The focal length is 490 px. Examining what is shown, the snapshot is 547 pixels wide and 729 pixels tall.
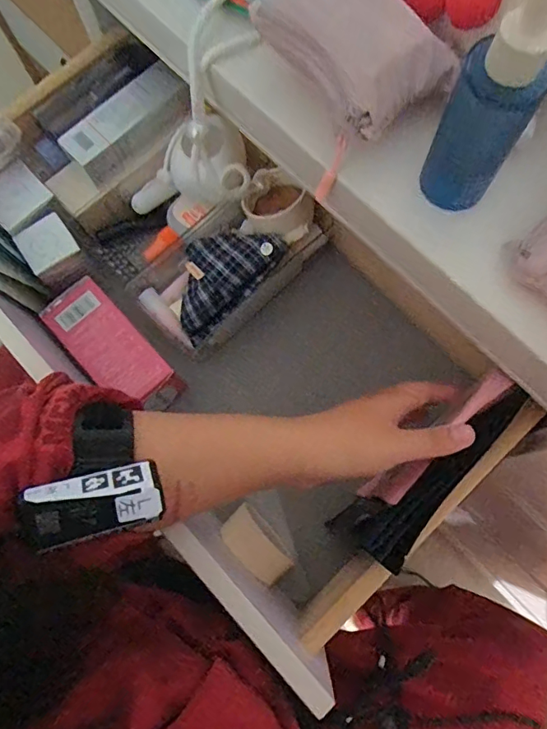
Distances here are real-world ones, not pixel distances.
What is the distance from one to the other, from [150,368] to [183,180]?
0.670 ft

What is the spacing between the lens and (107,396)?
31.6 cm

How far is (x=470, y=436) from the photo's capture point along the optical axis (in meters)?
0.330

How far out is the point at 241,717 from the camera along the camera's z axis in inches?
12.01

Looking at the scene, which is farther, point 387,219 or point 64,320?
point 64,320

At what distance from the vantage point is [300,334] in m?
0.551

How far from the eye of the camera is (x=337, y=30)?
0.303 metres

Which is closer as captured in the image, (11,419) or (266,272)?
(11,419)

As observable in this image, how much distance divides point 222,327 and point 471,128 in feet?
0.983

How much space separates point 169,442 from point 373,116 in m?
0.236

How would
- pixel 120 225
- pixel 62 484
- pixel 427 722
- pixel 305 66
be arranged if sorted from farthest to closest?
pixel 120 225, pixel 427 722, pixel 305 66, pixel 62 484

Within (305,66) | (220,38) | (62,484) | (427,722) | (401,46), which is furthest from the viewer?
(427,722)

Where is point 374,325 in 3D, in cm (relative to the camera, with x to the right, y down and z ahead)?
(11.5, -4.4, 55.9)

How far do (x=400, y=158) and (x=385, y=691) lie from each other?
1.470 ft

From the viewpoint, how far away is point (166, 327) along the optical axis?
489 mm

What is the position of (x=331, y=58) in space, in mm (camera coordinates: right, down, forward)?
(36, -187, 305)

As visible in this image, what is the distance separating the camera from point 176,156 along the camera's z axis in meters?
0.499

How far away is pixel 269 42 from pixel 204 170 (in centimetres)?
12.0

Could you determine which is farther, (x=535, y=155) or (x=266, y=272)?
(x=266, y=272)

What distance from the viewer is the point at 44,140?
509 millimetres

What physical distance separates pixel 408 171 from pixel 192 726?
37.6 centimetres

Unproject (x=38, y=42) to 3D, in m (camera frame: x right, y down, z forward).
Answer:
(-0.460, -0.629, 0.993)

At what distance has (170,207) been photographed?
1.760 feet
